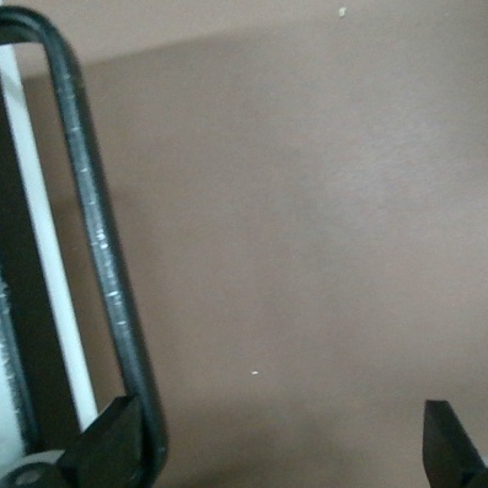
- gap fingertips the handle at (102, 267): 81 mm
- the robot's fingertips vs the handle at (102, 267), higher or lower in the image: lower
